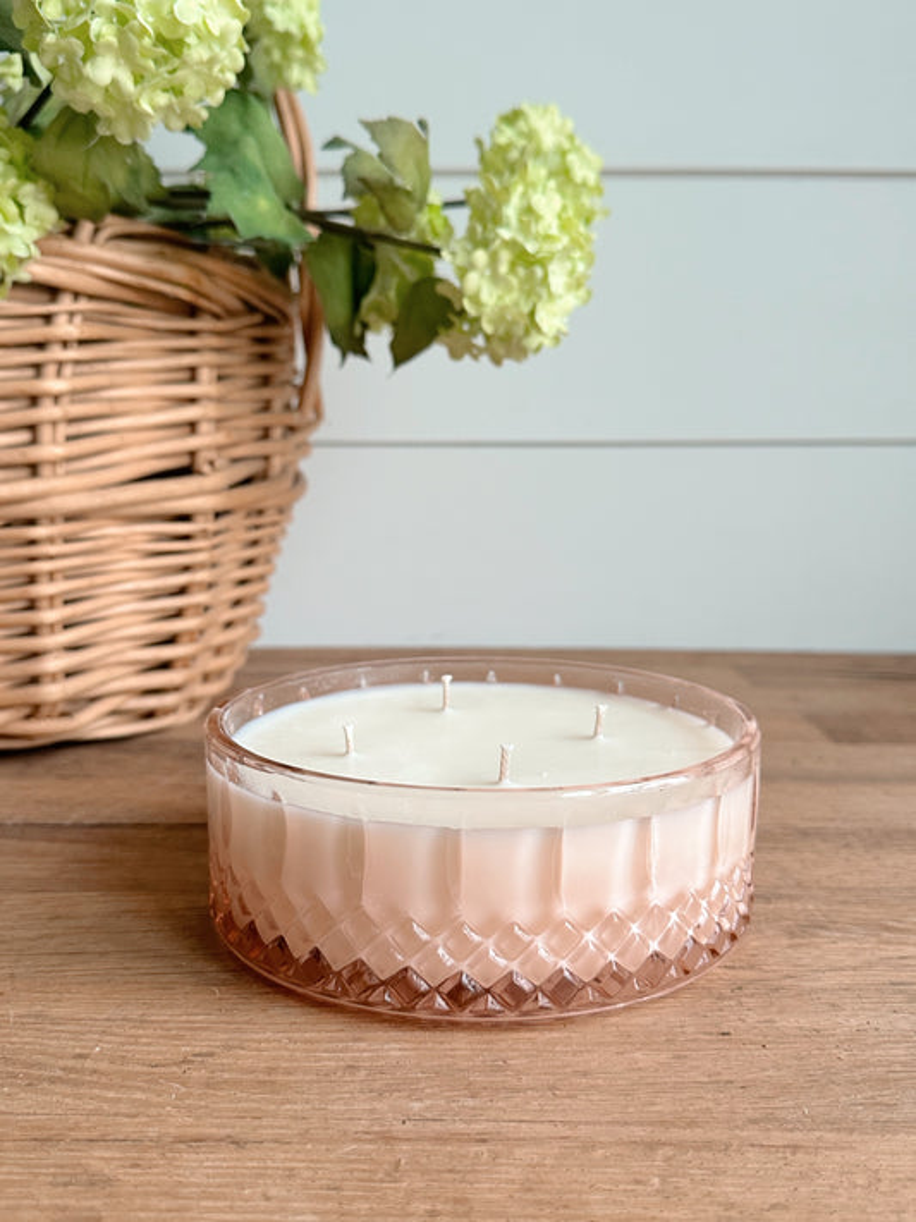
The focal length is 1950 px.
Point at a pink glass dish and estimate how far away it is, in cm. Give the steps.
Pixel: (480, 884)
Opposite edges: (212, 863), (748, 863)
Apparent size = 748 - 212 = 536 px
Real size ≈ 15.0 cm
Distance = focal length * real size / apparent size = 1950 * 15.0 / 536 = 54.6 cm
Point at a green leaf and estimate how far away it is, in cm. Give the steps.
Pixel: (251, 172)
Opposite edges: (224, 98), (284, 244)
Apparent size = sqrt((284 - 224)^2 + (244 - 98)^2) = 158 px
Real size ≈ 5.7 cm
Distance = focal length * real size / apparent size = 1950 * 5.7 / 158 = 70.3 cm
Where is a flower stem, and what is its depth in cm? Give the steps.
Pixel: (365, 232)
Opposite edges: (299, 213), (440, 253)
Apparent size = sqrt((440 - 299)^2 + (253 - 213)^2) = 147 px
Real size ≈ 5.5 cm
Distance = focal length * real size / apparent size = 1950 * 5.5 / 147 = 73.0 cm
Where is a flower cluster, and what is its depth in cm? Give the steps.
Pixel: (525, 236)
Opposite edges: (497, 363), (552, 109)
Apparent size = sqrt((552 - 497)^2 + (363 - 109)^2) = 260 px
Real size ≈ 9.4 cm
Distance = focal length * real size / apparent size = 1950 * 9.4 / 260 = 70.5 cm
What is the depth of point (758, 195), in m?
0.963
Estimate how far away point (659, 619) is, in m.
1.007
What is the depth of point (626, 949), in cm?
55.1
